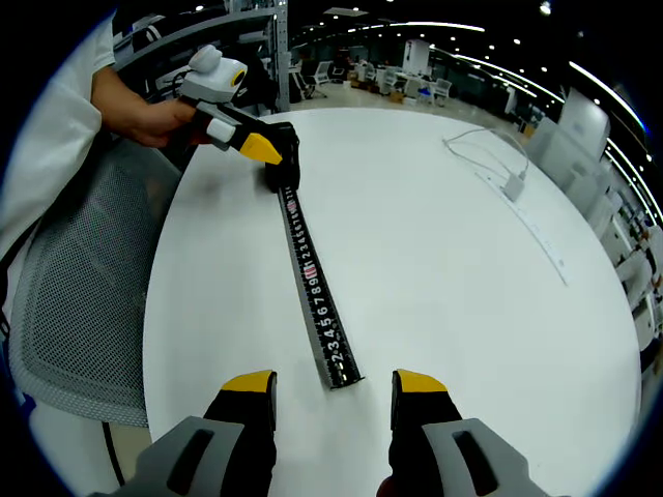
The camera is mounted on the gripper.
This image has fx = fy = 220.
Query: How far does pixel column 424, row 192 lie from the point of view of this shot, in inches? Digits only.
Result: 11.6
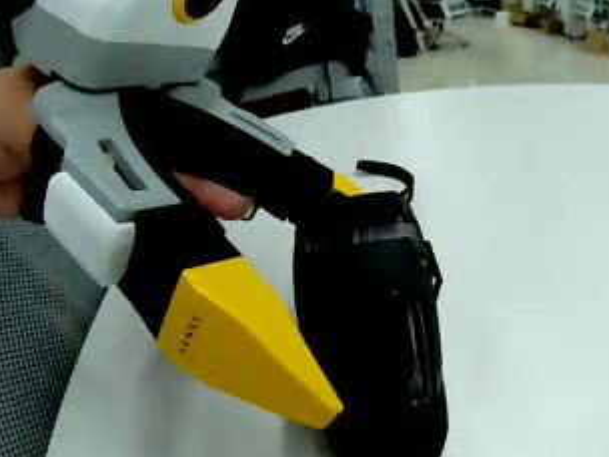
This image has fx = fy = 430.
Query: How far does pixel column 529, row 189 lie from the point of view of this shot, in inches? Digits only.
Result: 11.0
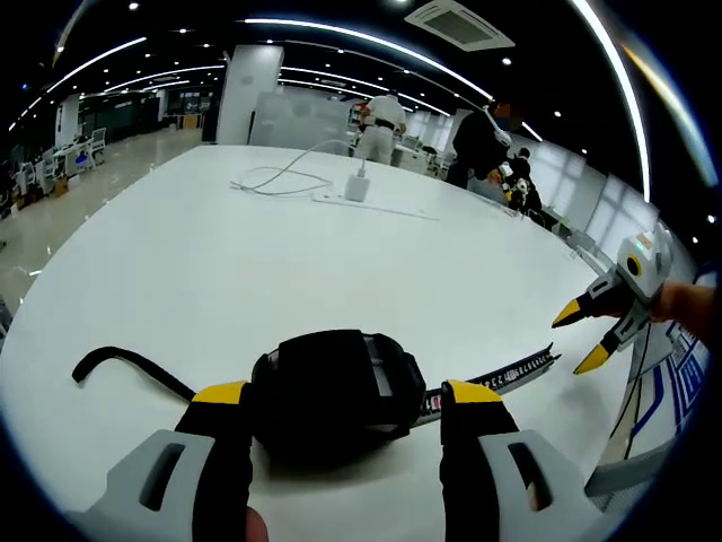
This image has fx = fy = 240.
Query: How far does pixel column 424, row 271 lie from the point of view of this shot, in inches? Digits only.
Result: 12.6
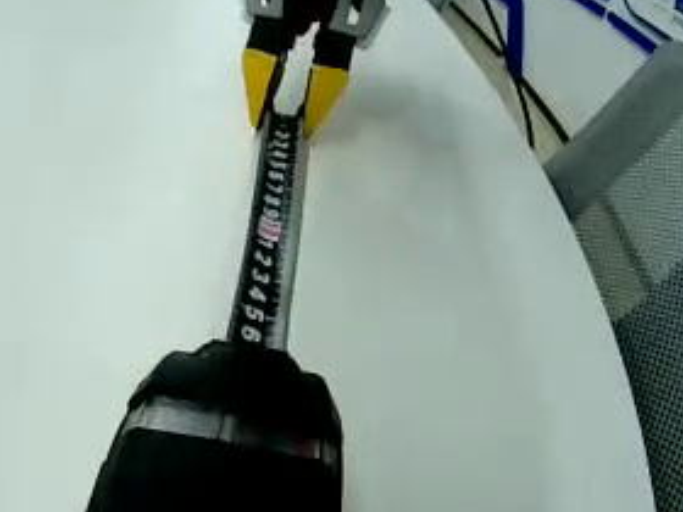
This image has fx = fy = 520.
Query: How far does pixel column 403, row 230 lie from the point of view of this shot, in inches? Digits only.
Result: 10.6
